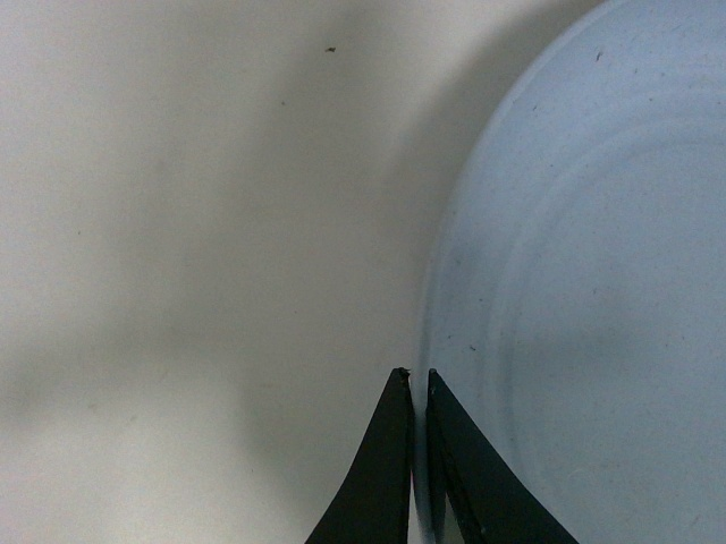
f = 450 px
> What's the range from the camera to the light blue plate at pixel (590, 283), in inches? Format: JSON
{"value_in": 4.9}
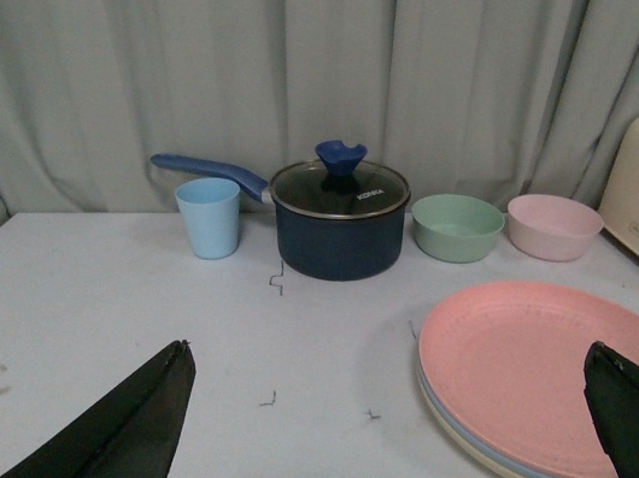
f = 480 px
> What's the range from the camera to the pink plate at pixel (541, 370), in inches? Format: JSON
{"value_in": 16.7}
